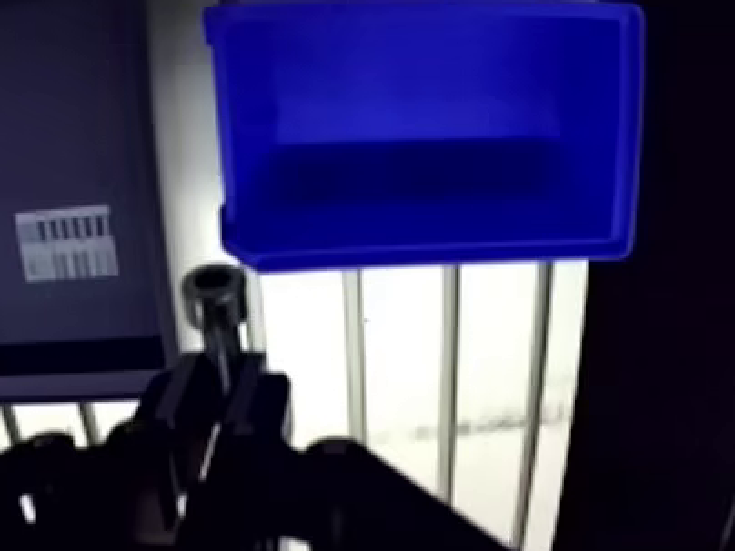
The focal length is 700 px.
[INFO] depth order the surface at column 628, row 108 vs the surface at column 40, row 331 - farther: The surface at column 40, row 331
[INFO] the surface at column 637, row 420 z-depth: 61.1 inches
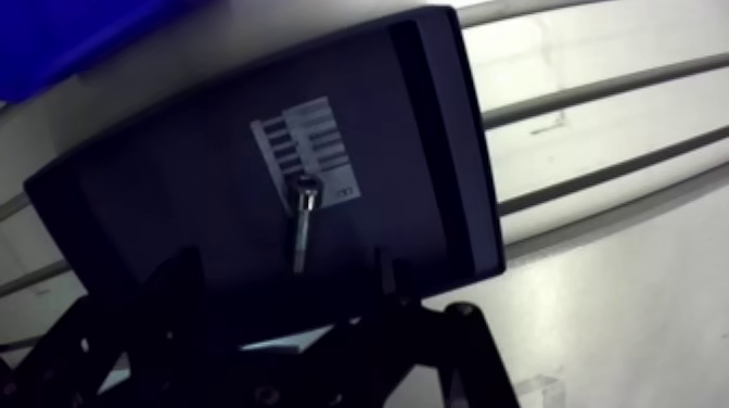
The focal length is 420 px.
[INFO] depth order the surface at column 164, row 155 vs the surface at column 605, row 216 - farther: The surface at column 605, row 216
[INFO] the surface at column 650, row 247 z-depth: 8.5 inches
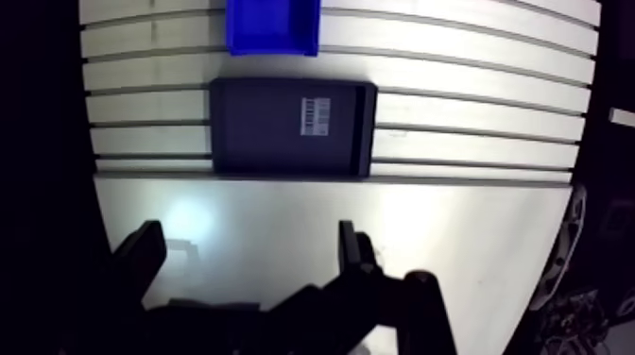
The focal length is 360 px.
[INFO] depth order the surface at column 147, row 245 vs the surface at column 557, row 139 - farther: The surface at column 557, row 139
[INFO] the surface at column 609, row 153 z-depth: 58.6 inches
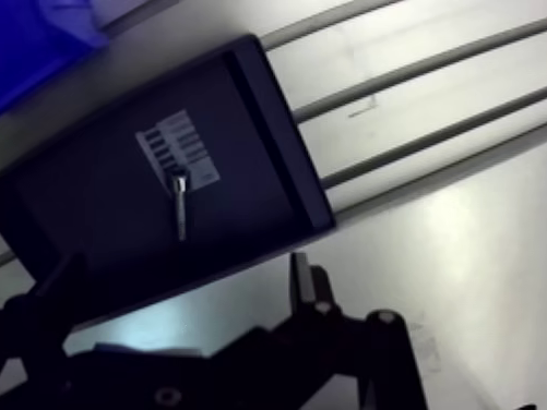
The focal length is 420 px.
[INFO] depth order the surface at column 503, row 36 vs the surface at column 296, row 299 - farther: The surface at column 503, row 36
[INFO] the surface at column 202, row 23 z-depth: 8.9 inches
